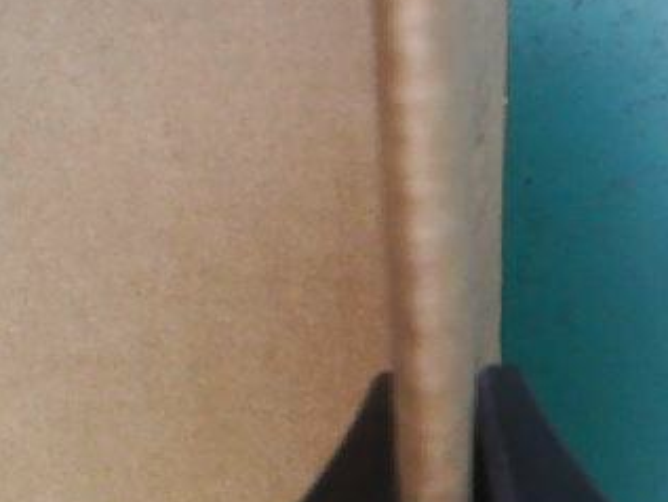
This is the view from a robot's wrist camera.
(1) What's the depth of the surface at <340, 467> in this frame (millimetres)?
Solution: 97
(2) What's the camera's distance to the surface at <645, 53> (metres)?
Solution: 0.252
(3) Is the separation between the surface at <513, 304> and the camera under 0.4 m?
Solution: Yes
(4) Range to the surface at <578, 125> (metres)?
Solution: 0.259
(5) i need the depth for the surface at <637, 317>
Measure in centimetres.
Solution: 25.7
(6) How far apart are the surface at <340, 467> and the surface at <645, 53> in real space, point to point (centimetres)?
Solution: 18.6
